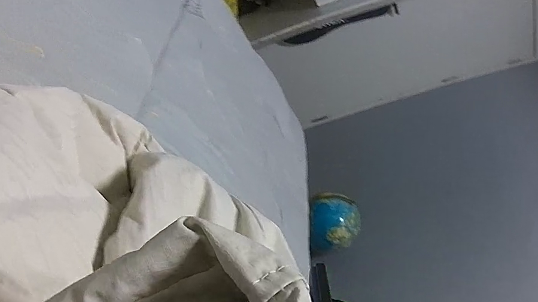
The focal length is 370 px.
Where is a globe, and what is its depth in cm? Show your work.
Position in the image: (334, 221)
Edge pixels: (335, 193), (336, 250)
Size in the image = √((336 − 335)² + (250 − 193)²) = 57 px
Real size ≈ 28.3 cm
Depth = focal length × real size / size in the image = 370 × 28.3 / 57 = 183.7 cm
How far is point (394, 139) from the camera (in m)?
2.270
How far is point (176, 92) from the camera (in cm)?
50.0
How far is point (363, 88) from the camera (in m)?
2.363
